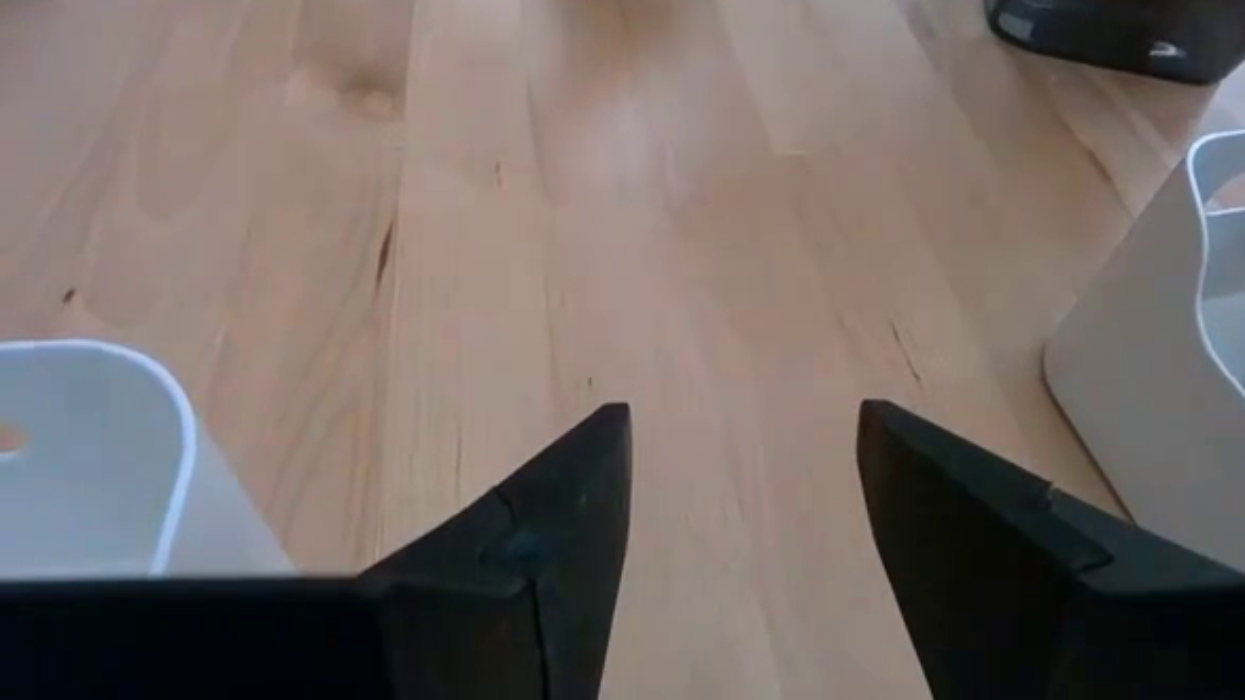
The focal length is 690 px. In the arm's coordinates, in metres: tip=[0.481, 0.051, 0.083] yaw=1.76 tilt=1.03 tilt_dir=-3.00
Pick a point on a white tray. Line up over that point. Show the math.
White tray: at (1222, 283)
Where the gripper would land: (692, 592)
Error right in the picture ≈ 0.186 m
Error up in the picture ≈ 0.106 m
Picture right, in the arm's axes = (cos(yaw), sin(yaw)) = (cos(1.76), sin(1.76)) = (-0.188, 0.982)
Picture up, in the arm's axes = (-sin(yaw), cos(yaw)) = (-0.982, -0.188)
Move = error right * picture right + error up * picture up = 0.186 * (-0.188, 0.982) + 0.106 * (-0.982, -0.188) = (-0.139, 0.163) m
Target = tip + move = (0.481, 0.051) + (-0.139, 0.163) = (0.342, 0.214) m
Length of the move = sqrt((-0.139)^2 + 0.163^2) = 0.214 m
Lined up already (within 0.02 m)? 0.214 >= 0.02, so no
